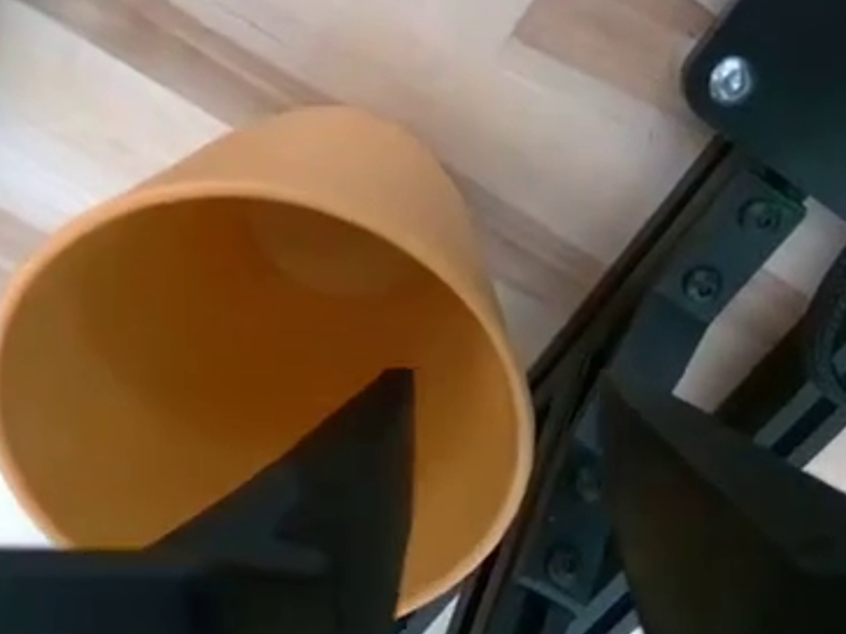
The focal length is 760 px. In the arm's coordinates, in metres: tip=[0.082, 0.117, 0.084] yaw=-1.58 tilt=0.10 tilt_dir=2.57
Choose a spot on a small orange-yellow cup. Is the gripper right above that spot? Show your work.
Small orange-yellow cup: at (273, 277)
Spot straight below the gripper: (492, 169)
Gap right in the picture ≈ -0.055 m
Gap up in the picture ≈ -0.020 m
Picture right, in the arm's axes = (cos(yaw), sin(yaw)) = (cos(-1.58), sin(-1.58)) = (-0.009, -1.000)
Picture up, in the arm's axes = (-sin(yaw), cos(yaw)) = (1.000, -0.009)
Move = gap right * picture right + gap up * picture up = -0.055 * (-0.009, -1.000) + (-0.020) * (1.000, -0.009) = (-0.020, 0.055) m
Goal = tip + move = (0.082, 0.117) + (-0.020, 0.055) = (0.062, 0.172) m
Length of the move = sqrt((-0.020)^2 + 0.055^2) = 0.059 m
Lined up (within 0.02 m)? 0.059 >= 0.02, so no
